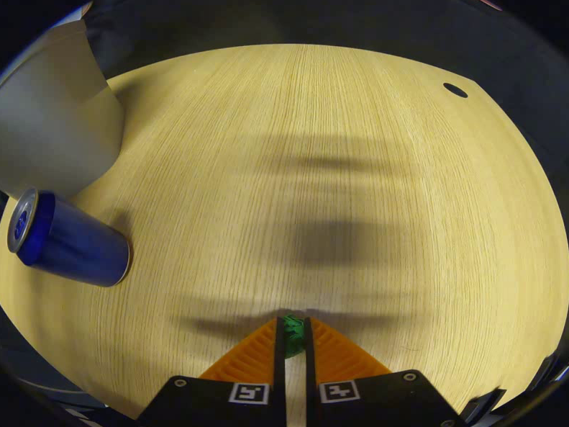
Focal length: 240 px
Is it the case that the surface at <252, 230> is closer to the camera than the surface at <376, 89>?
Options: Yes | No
Yes
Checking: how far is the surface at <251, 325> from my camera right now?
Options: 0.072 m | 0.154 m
0.154 m
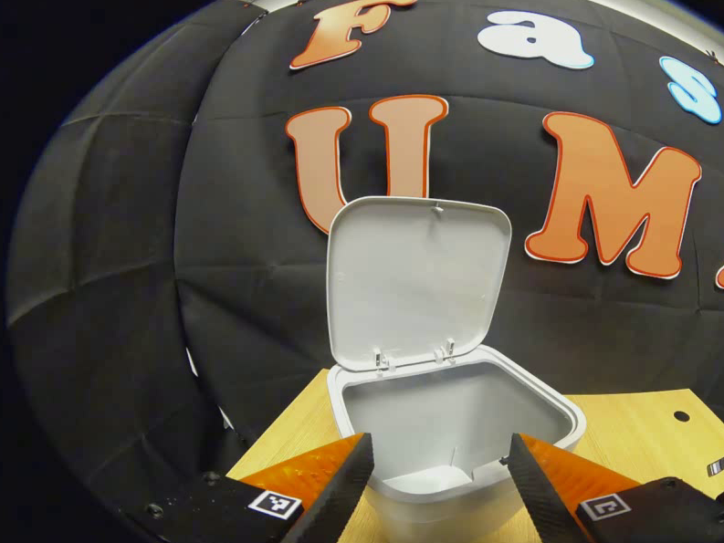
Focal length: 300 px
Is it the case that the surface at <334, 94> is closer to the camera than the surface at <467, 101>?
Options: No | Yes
No
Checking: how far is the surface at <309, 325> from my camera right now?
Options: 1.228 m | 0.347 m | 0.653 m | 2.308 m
0.653 m
